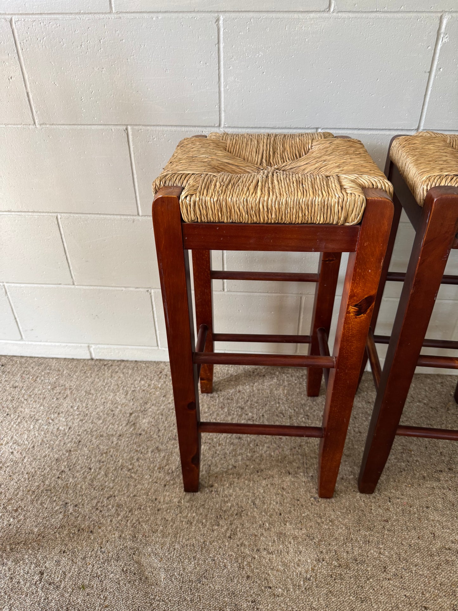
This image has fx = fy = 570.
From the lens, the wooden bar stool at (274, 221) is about 0.899m away.
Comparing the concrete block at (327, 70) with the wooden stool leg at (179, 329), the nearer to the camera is the wooden stool leg.
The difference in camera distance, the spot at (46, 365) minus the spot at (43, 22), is 0.471m.
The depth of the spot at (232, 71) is 1.221m.
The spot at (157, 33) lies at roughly 1.189m from the camera.
